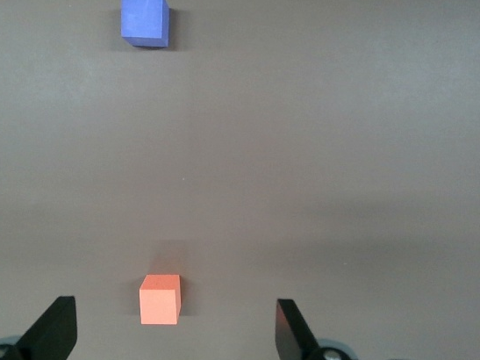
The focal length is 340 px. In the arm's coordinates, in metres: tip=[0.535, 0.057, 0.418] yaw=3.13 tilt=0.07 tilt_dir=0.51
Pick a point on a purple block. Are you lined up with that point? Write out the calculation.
Purple block: pixel (145, 18)
Where the gripper would land: (207, 179)
Error right in the image ≈ -0.085 m
Error up in the image ≈ 0.243 m
Image right, in the arm's axes = (cos(yaw), sin(yaw)) = (cos(3.13), sin(3.13)) = (-1.000, 0.012)
Image up, in the arm's axes = (-sin(yaw), cos(yaw)) = (-0.012, -1.000)
Move = error right × image right + error up × image up = -0.085 × (-1.000, 0.012) + 0.243 × (-0.012, -1.000) = (0.082, -0.244) m
Target = tip + move = (0.535, 0.057) + (0.082, -0.244) = (0.617, -0.187) m
Distance to move = √(0.082² + (-0.244)²) = 0.257 m
Lined up (within 0.02 m)? 0.257 ≥ 0.02, so no
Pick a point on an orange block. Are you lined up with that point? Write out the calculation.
Orange block: pixel (160, 298)
Where the gripper would land: (207, 179)
Error right in the image ≈ -0.078 m
Error up in the image ≈ -0.189 m
Image right, in the arm's axes = (cos(yaw), sin(yaw)) = (cos(3.13), sin(3.13)) = (-1.000, 0.012)
Image up, in the arm's axes = (-sin(yaw), cos(yaw)) = (-0.012, -1.000)
Move = error right × image right + error up × image up = -0.078 × (-1.000, 0.012) + (-0.189) × (-0.012, -1.000) = (0.080, 0.188) m
Target = tip + move = (0.535, 0.057) + (0.080, 0.188) = (0.615, 0.245) m
Distance to move = √(0.080² + 0.188²) = 0.204 m
Lined up (within 0.02 m)? 0.204 ≥ 0.02, so no
